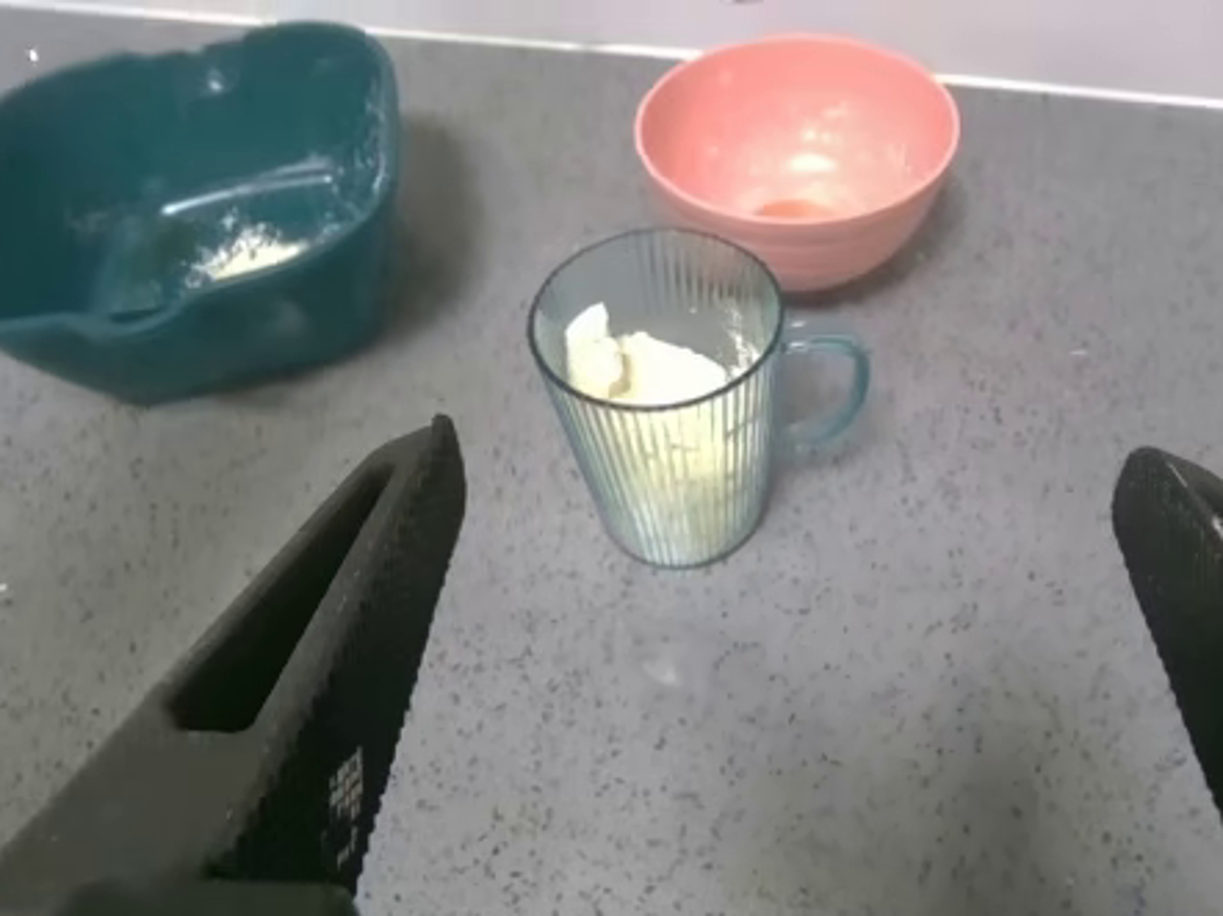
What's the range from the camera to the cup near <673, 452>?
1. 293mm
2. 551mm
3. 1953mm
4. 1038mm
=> 1
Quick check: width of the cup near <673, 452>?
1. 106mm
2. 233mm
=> 1
